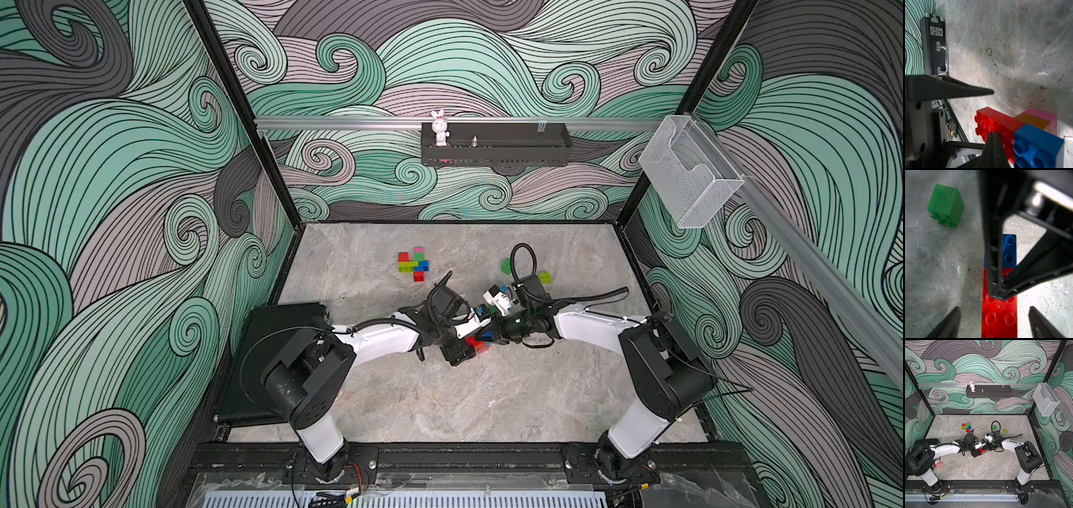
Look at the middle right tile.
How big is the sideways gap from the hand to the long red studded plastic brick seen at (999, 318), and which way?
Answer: Right by 4 mm.
